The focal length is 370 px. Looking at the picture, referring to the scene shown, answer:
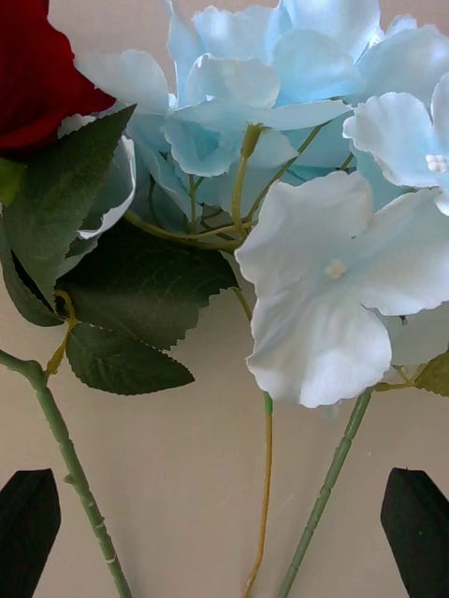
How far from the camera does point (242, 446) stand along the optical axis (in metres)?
0.208

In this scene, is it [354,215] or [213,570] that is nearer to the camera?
[354,215]

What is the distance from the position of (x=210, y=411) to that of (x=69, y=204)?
0.138 metres

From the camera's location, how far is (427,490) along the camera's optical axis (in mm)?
87

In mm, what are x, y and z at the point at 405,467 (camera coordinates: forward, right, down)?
(236, 119, 110)

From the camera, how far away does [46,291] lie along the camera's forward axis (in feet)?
0.361

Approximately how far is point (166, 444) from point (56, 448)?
56 mm

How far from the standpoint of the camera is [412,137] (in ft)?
0.275

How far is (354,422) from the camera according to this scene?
0.215 meters

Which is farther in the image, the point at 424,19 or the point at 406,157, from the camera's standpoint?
the point at 424,19

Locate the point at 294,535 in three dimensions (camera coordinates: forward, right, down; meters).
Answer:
(0.232, 0.046, 0.152)

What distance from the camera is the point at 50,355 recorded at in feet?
0.574

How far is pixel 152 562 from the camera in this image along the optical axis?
216 mm

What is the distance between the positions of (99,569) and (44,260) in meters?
0.200

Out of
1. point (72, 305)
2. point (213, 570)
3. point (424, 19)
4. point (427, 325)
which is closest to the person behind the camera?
point (427, 325)

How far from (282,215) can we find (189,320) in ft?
0.166

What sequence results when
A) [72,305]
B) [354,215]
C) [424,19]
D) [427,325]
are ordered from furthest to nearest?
[424,19]
[72,305]
[427,325]
[354,215]

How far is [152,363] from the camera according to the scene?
0.139 m

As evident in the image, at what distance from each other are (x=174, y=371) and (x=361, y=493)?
0.172 m

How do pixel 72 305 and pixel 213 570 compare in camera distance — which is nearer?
pixel 72 305

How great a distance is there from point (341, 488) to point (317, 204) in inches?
8.42

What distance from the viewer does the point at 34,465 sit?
0.613 ft

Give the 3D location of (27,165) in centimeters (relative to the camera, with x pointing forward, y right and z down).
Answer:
(10.6, -5.7, -3.9)
